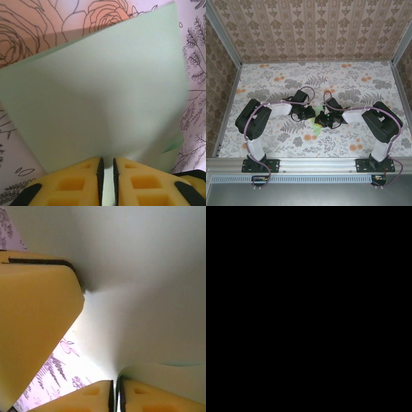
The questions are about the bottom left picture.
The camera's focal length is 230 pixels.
the sheet at pixel x=189, y=250 depth value	1.9 in.
sensor-to-spot at x=124, y=405 distance	2.9 in.
the sheet at pixel x=189, y=250 / the spot at x=43, y=234 distance	2.4 in.
more remote of the spot at x=33, y=287 and the spot at x=43, y=234	The spot at x=43, y=234.
the spot at x=120, y=222 distance from viewpoint	2.3 in.
the spot at x=13, y=265 distance to camera	2.7 in.
